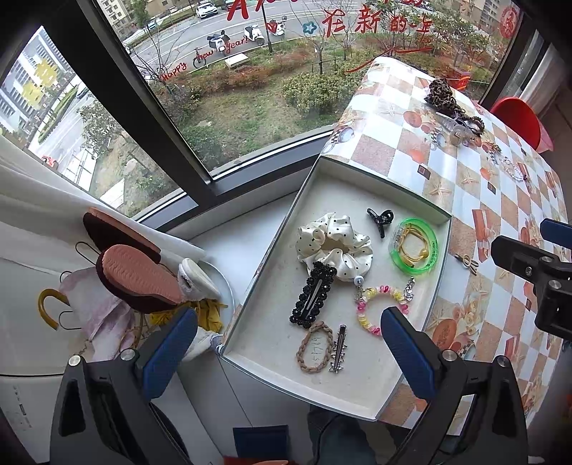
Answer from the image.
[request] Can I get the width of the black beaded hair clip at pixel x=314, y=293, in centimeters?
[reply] Maybe 2.8cm.
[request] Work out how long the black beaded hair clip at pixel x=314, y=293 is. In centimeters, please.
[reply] Best guess, 8.0cm.
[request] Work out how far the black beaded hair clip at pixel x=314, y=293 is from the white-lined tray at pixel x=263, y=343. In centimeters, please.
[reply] Looks like 9.4cm.
